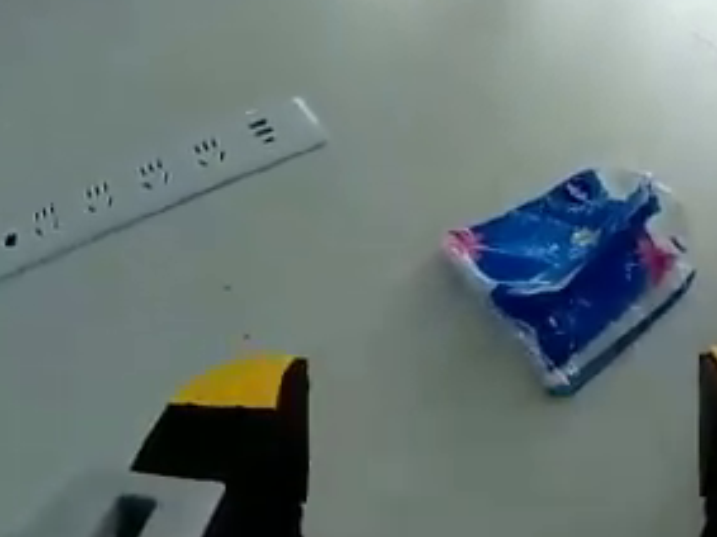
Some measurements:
Query: Which one is farther, camera-wise: pixel (378, 401) or pixel (647, 160)? Tell me briefly.
Result: The more distant is pixel (647, 160).
Query: What distance is pixel (153, 206) from the camera at? Roughly is fine. Tell me briefly.
Result: Depth: 319 mm.
Query: what depth is pixel (155, 368) at
Roughly is fine. Tell me briefly.
Result: It's about 258 mm away.
Query: In this picture, how far from the camera is pixel (447, 138)? Roughly is fine. Tell me briefly.
Result: Approximately 360 mm.
Query: Is pixel (171, 125) less than 300 mm away from where the picture was taken? True or false?
Result: false
Query: Camera distance of pixel (396, 176)? Roughly is fine. Tell me briefly.
Result: 338 mm or so.
Query: Can you estimate how far pixel (171, 125) is from pixel (447, 138)? Roughly is fine. Tell me briefly.
Result: Close to 202 mm.
